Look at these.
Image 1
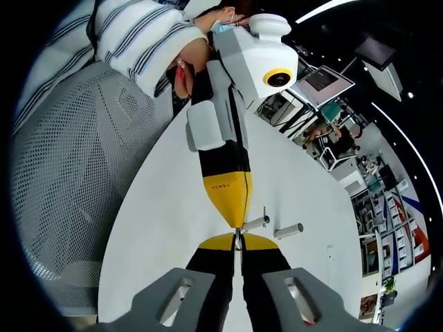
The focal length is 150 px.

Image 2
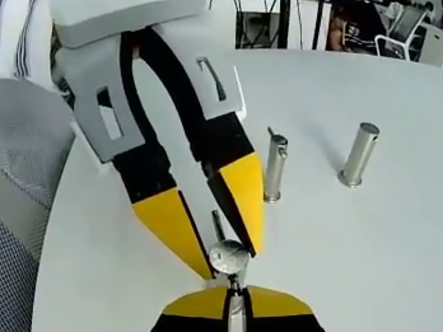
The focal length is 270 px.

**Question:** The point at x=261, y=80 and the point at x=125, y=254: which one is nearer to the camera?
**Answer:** The point at x=125, y=254 is closer.

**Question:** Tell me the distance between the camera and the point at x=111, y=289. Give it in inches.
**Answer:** Its depth is about 6.7 inches.

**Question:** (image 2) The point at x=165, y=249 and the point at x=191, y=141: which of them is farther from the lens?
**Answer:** The point at x=165, y=249 is the more distant one.

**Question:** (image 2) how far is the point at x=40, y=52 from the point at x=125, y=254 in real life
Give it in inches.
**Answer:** Around 6.4 inches, point to point.

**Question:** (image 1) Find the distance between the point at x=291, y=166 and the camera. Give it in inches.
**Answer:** I'd estimate 18.9 inches.

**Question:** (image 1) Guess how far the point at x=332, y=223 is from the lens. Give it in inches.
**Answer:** Approximately 18.2 inches.

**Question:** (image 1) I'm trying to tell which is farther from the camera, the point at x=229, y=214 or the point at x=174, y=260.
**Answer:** The point at x=174, y=260, I'd say.

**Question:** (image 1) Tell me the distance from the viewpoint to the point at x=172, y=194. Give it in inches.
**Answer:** Looks like 8.8 inches.

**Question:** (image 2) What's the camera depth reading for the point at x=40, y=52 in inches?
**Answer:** The point at x=40, y=52 sits about 5.6 inches away.

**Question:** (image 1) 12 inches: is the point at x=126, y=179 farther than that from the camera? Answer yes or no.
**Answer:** No

